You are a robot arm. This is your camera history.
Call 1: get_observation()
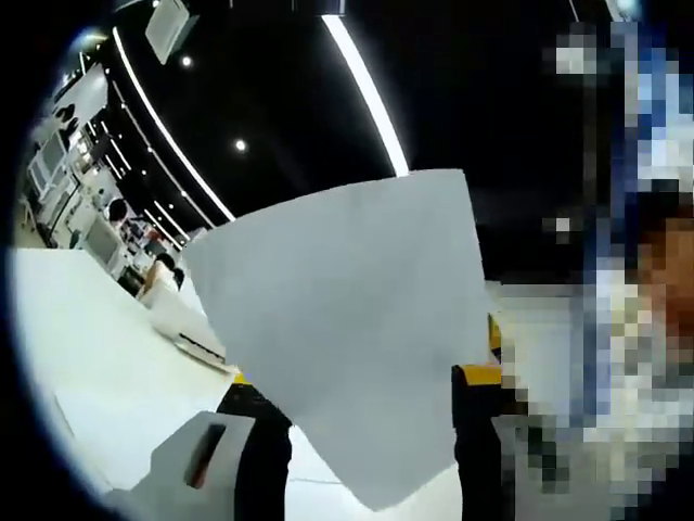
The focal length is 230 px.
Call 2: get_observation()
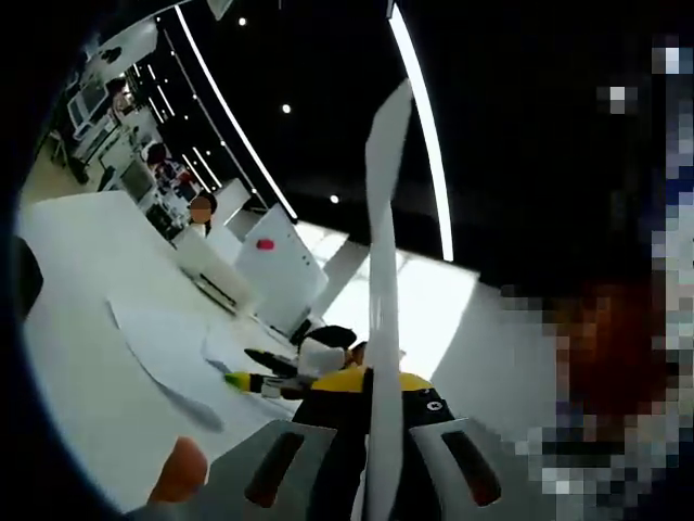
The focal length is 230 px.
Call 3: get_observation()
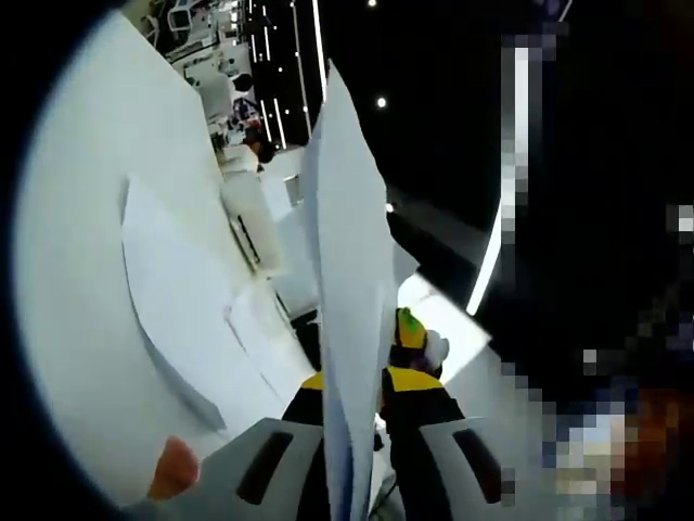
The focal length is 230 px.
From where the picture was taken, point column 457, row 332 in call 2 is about 2.3 meters away.
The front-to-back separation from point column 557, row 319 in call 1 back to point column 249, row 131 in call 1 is 0.5 meters.
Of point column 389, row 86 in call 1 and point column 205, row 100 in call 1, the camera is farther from point column 205, row 100 in call 1.
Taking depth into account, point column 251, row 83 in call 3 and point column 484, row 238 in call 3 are 3.0 meters apart.
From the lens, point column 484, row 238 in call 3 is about 2.4 meters away.
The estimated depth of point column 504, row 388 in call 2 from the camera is 1.7 meters.
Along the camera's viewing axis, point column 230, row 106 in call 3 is 1.4 meters out.
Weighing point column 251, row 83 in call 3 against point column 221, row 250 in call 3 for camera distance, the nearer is point column 221, row 250 in call 3.
